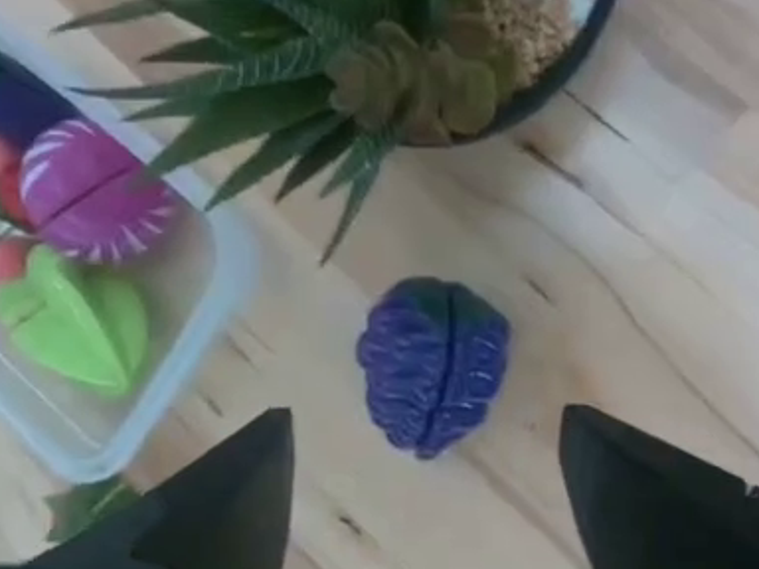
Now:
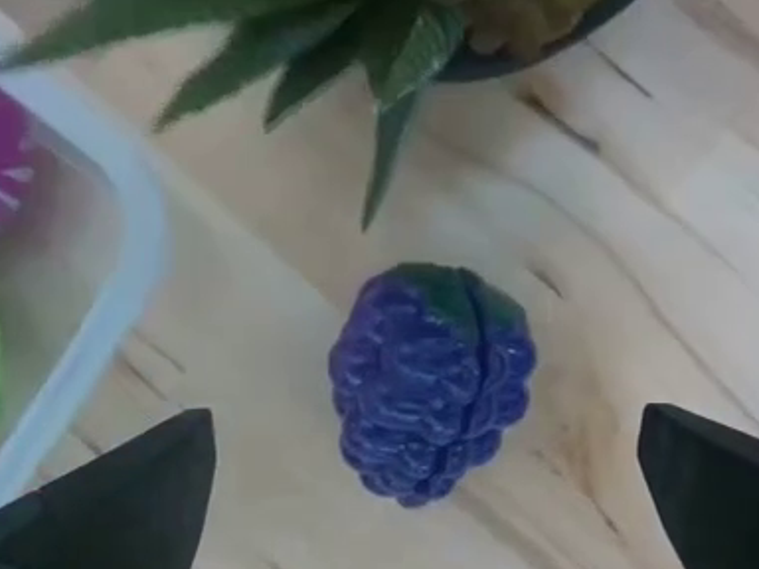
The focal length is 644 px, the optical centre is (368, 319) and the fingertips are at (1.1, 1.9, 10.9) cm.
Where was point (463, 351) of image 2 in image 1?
[438, 344]
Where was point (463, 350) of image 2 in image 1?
[438, 343]
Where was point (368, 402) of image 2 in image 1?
[377, 377]
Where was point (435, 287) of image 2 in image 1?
[426, 297]
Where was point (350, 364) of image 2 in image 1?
[366, 349]
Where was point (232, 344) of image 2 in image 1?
[301, 331]
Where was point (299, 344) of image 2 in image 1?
[343, 330]
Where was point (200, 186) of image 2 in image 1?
[283, 217]
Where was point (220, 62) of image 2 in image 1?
[261, 154]
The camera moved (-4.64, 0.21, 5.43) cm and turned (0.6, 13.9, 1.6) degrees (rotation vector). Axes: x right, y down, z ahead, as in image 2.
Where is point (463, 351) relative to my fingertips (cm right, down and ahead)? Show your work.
Match in image 1: (438, 344)
Lens distortion: small
With the camera's turn undone = (438, 344) rotated by (-0.6, -13.9, -1.6) degrees = (282, 351)
Disparity in x = 282 - 463 = -181 px
Pixels from centre = 282 - 368 = -86 px
Depth = (focal length × move right - pixels from centre × move ahead) / disparity = (644 × (-4.64) - (-86) × 5.43) / (-181) = (-2988.16 - (-466.98)) / (-181) = -2521.18 / (-181) = 13.9 cm
Right of the camera = (x - centre x) × depth / focal length = (463 - 368) × 13.9 / 644 = 2.1 cm
Down from the camera = (y - centre y) × depth / focal length = (351 - 319) × 13.9 / 644 = 0.7 cm
Offset = (right, down, depth) - fingertips = (2.1, 0.7, 13.9) - (1.1, 1.9, 10.9) = (1.0, -1.2, 3.0) cm
Between the fingers? no
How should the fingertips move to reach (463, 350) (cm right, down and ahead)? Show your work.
Match in image 1: (438, 343)
Lens distortion: small
With the camera's turn undone = (438, 343) rotated by (-0.6, -13.9, -1.6) degrees = (282, 350)
Disparity in x = 282 - 463 = -181 px
Pixels from centre = 282 - 368 = -86 px
Depth = (focal length × move right - pixels from centre × move ahead) / disparity = (644 × (-4.64) - (-86) × 5.43) / (-181) = (-2988.16 - (-466.98)) / (-181) = -2521.18 / (-181) = 13.9 cm
Right of the camera = (x - centre x) × depth / focal length = (463 - 368) × 13.9 / 644 = 2.1 cm
Down from the camera = (y - centre y) × depth / focal length = (350 - 319) × 13.9 / 644 = 0.7 cm
Offset = (right, down, depth) - fingertips = (2.1, 0.7, 13.9) - (1.1, 1.9, 10.9) = (1.0, -1.2, 3.0) cm
Between the fingers? no
